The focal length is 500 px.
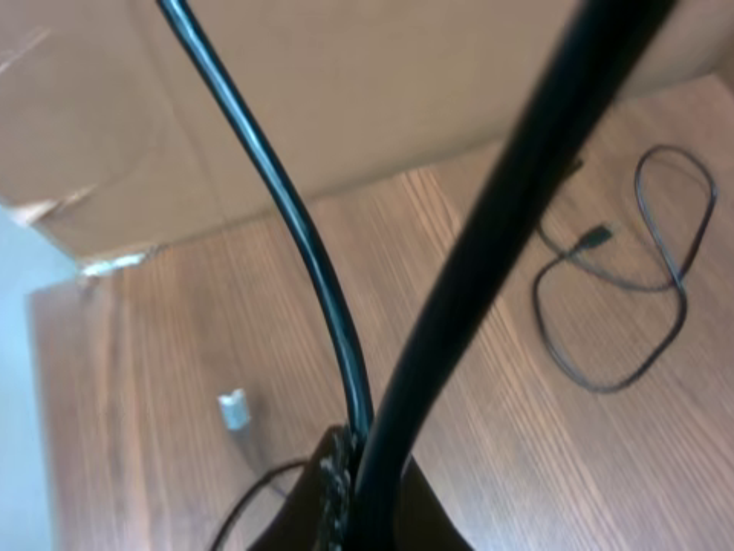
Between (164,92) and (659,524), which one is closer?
(164,92)

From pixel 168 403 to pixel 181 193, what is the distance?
187mm

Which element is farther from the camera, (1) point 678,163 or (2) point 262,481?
(1) point 678,163

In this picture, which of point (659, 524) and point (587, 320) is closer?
point (659, 524)

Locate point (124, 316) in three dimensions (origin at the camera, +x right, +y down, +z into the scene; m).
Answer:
(-0.230, 0.038, 0.471)

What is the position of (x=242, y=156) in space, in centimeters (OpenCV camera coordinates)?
(-10.9, -10.4, 43.5)

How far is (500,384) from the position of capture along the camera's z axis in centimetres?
44.5

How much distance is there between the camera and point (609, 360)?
1.490 feet

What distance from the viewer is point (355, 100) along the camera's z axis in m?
0.431

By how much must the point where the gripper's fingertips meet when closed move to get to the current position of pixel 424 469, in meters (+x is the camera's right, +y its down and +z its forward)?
(0.049, 0.129, 0.322)

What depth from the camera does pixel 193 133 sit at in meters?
0.394

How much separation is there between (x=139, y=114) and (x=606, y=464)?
1.526 feet

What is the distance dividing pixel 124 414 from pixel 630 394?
1.476ft

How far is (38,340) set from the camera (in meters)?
0.461

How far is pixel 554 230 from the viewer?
51.0 centimetres

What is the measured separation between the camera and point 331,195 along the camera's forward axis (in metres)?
0.527

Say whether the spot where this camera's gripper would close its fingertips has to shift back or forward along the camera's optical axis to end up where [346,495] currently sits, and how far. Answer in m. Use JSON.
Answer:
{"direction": "back", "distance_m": 0.026}

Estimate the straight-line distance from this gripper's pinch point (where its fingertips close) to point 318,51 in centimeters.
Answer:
34.5

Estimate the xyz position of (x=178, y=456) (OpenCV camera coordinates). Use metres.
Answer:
(-0.160, 0.154, 0.420)

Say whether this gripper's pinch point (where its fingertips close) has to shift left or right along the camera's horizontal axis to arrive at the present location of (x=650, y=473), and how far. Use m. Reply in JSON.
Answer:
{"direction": "right", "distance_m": 0.240}

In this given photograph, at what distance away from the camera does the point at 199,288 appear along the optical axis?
1.583 feet

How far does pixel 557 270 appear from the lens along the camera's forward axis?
0.491 meters

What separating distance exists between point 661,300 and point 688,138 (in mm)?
214

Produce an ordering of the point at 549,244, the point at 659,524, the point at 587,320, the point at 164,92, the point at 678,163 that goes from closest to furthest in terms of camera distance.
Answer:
the point at 164,92
the point at 659,524
the point at 587,320
the point at 549,244
the point at 678,163

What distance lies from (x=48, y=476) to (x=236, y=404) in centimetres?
16.4

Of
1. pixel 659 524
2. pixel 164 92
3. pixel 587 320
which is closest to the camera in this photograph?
pixel 164 92

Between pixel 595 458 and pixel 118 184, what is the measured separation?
463 mm
